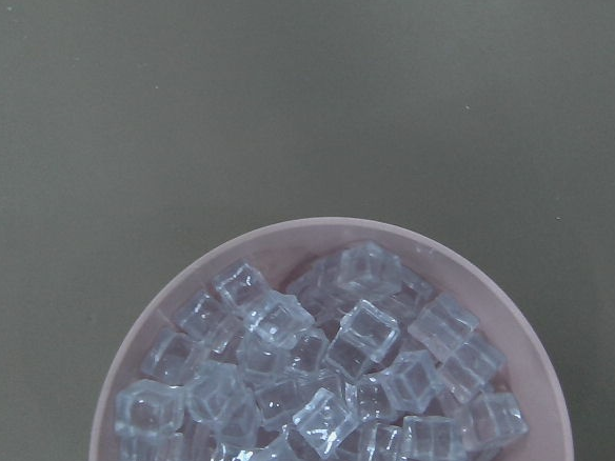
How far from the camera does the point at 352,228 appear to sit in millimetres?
224

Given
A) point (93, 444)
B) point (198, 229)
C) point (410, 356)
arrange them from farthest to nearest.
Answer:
1. point (198, 229)
2. point (410, 356)
3. point (93, 444)

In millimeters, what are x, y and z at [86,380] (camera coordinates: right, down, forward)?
(-136, 92, 301)

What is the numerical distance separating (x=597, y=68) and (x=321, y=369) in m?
0.277

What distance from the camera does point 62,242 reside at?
1.034 feet

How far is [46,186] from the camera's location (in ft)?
1.054

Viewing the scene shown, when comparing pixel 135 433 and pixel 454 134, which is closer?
pixel 135 433

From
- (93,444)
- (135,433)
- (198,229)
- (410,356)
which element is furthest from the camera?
(198,229)

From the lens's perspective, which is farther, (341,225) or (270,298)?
(270,298)

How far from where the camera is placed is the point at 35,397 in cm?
30.0

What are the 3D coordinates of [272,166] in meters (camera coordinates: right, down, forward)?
(-0.023, -0.042, 0.323)

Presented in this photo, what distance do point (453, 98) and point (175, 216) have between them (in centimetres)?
20.1

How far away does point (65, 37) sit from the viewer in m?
0.339

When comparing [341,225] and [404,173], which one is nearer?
[341,225]

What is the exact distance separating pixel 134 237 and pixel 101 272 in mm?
30

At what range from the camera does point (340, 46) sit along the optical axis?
1.107ft

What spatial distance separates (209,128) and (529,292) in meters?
0.233

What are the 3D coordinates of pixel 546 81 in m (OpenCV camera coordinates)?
(0.162, -0.101, 0.333)

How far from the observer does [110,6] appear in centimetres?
34.3

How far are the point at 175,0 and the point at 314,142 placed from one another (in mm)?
142

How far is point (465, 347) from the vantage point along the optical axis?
0.804 ft

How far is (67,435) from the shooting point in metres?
0.296
